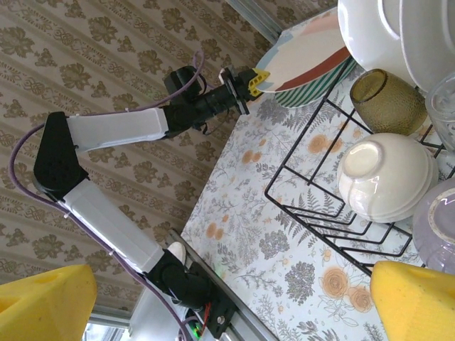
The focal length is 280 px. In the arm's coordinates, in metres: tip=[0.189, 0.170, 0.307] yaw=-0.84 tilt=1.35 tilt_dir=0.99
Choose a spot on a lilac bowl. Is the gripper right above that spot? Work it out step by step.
Lilac bowl: at (434, 220)
Going straight down, the gripper lands: right of the image
Offset right in the image ~ 0.032 m (measured in the arm's xy plane; from this camera angle, the point appears left of the landing spot)
Offset up in the image ~ 0.095 m
Image right, in the arm's axes = (cos(yaw), sin(yaw)) = (cos(-0.84), sin(-0.84)) = (0.667, -0.745)
Image up, in the arm's axes = (-sin(yaw), cos(yaw)) = (0.745, 0.667)
Move = offset right * image right + offset up * image up = 0.032 * (0.667, -0.745) + 0.095 * (0.745, 0.667) = (0.092, 0.040) m
Target = tip + move = (0.189, 0.170) + (0.092, 0.040) = (0.281, 0.210) m
Distance to move = sqrt(0.092**2 + 0.040**2) = 0.100 m
Lined up (within 0.02 m)? 0.100 >= 0.02, so no
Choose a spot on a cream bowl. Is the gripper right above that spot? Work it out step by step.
Cream bowl: at (387, 170)
Going straight down, the gripper lands: right of the image
Offset right in the image ~ 0.019 m (measured in the arm's xy plane; from this camera angle, the point appears left of the landing spot)
Offset up in the image ~ 0.170 m
Image right, in the arm's axes = (cos(yaw), sin(yaw)) = (cos(-0.84), sin(-0.84)) = (0.667, -0.745)
Image up, in the arm's axes = (-sin(yaw), cos(yaw)) = (0.745, 0.667)
Move = offset right * image right + offset up * image up = 0.019 * (0.667, -0.745) + 0.170 * (0.745, 0.667) = (0.139, 0.099) m
Target = tip + move = (0.189, 0.170) + (0.139, 0.099) = (0.328, 0.269) m
Distance to move = sqrt(0.139**2 + 0.099**2) = 0.171 m
Lined up (within 0.02 m)? 0.171 >= 0.02, so no
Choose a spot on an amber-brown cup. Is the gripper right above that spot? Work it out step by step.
Amber-brown cup: at (389, 106)
Going straight down, the gripper lands: right of the image
Offset right in the image ~ 0.058 m (measured in the arm's xy plane; from this camera angle, the point appears left of the landing spot)
Offset up in the image ~ 0.247 m
Image right, in the arm's axes = (cos(yaw), sin(yaw)) = (cos(-0.84), sin(-0.84)) = (0.667, -0.745)
Image up, in the arm's axes = (-sin(yaw), cos(yaw)) = (0.745, 0.667)
Move = offset right * image right + offset up * image up = 0.058 * (0.667, -0.745) + 0.247 * (0.745, 0.667) = (0.223, 0.122) m
Target = tip + move = (0.189, 0.170) + (0.223, 0.122) = (0.412, 0.292) m
Distance to move = sqrt(0.223**2 + 0.122**2) = 0.254 m
Lined up (within 0.02 m)? 0.254 >= 0.02, so no
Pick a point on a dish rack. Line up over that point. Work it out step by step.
Dish rack: at (332, 226)
Going straight down, the gripper lands: right of the image
Offset right in the image ~ -0.102 m
Offset up in the image ~ 0.195 m
Image right, in the arm's axes = (cos(yaw), sin(yaw)) = (cos(-0.84), sin(-0.84)) = (0.667, -0.745)
Image up, in the arm's axes = (-sin(yaw), cos(yaw)) = (0.745, 0.667)
Move = offset right * image right + offset up * image up = -0.102 * (0.667, -0.745) + 0.195 * (0.745, 0.667) = (0.077, 0.206) m
Target = tip + move = (0.189, 0.170) + (0.077, 0.206) = (0.266, 0.376) m
Distance to move = sqrt(0.077**2 + 0.206**2) = 0.220 m
Lined up already (within 0.02 m)? 0.220 >= 0.02, so no
